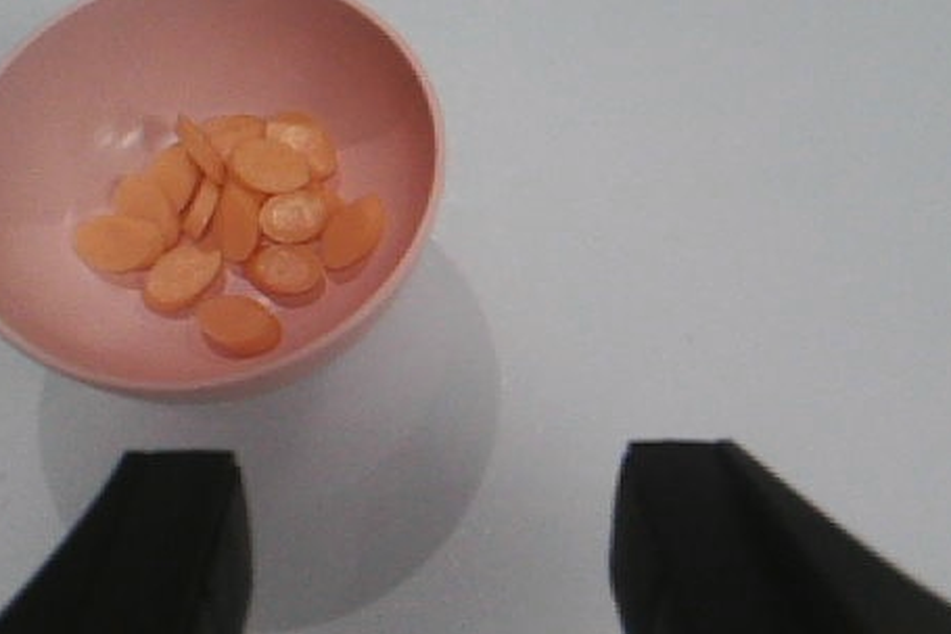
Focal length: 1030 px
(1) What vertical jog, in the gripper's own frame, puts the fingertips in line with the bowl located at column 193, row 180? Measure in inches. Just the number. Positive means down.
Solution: 1.0
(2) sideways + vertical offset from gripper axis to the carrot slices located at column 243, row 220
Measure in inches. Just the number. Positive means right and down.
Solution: [-2.1, 1.3]
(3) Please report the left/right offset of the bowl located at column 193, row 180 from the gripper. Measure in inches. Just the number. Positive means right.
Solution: -2.8
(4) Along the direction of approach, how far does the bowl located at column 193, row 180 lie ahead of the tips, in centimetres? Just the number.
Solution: 21.4
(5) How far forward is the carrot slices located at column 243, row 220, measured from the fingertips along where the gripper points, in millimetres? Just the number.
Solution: 198
